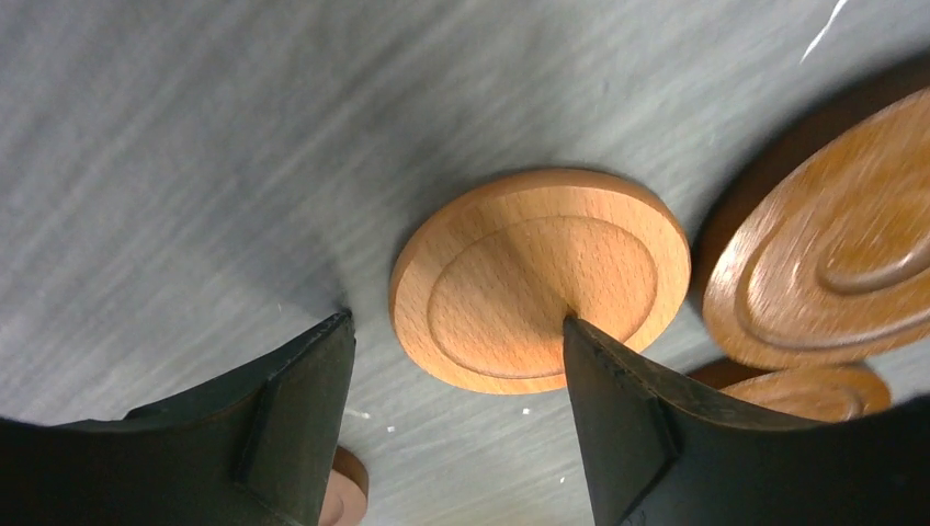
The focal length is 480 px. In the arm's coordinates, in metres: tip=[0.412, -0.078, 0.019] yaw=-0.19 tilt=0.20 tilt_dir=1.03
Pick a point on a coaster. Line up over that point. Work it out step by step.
Coaster: at (556, 243)
Where the gripper would land: (456, 322)
Error right in the image ≈ 0.027 m
Error up in the image ≈ 0.032 m
Image right, in the arm's axes = (cos(yaw), sin(yaw)) = (cos(-0.19), sin(-0.19)) = (0.982, -0.189)
Image up, in the arm's axes = (-sin(yaw), cos(yaw)) = (0.189, 0.982)
Move = error right × image right + error up × image up = 0.027 × (0.982, -0.189) + 0.032 × (0.189, 0.982) = (0.033, 0.026) m
Target = tip + move = (0.412, -0.078) + (0.033, 0.026) = (0.445, -0.052) m
Distance to move = √(0.033² + 0.026²) = 0.042 m
Lined up to begin with (within 0.02 m)? 0.042 ≥ 0.02, so no
